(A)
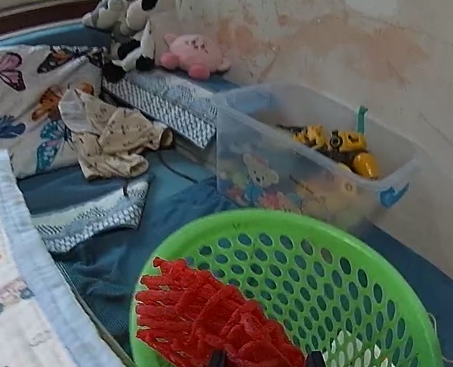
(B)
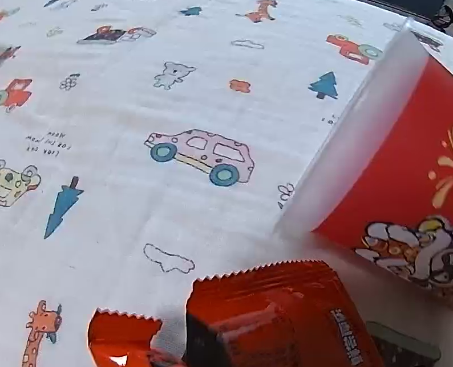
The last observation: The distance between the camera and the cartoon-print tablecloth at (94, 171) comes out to 0.16 m.
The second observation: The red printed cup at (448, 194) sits 0.08 m from the camera.
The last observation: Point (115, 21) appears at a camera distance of 0.26 m.
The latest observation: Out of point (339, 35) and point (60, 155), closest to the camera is point (60, 155).
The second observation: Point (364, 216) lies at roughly 0.09 m from the camera.
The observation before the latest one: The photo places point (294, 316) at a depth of 0.40 m.
